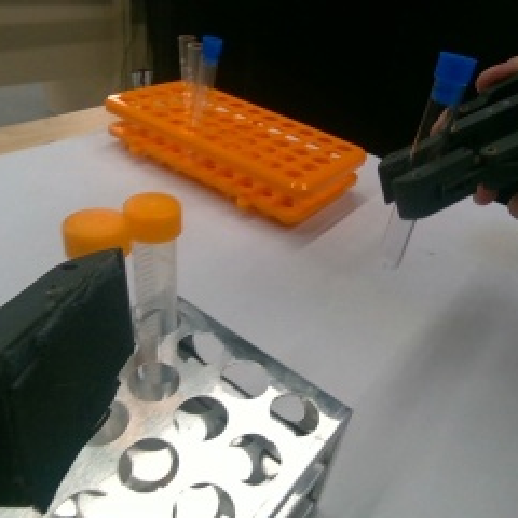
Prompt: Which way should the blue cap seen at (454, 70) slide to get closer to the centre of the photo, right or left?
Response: left

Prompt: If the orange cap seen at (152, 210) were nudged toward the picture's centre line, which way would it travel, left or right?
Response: right

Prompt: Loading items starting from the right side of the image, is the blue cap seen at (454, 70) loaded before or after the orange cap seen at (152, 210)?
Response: before

